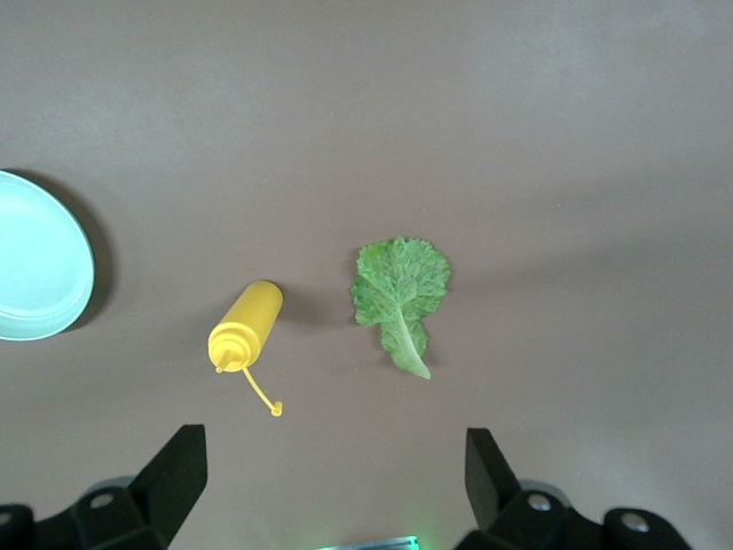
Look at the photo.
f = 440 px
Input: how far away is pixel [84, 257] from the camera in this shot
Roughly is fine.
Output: 20 in
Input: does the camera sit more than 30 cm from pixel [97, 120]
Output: yes
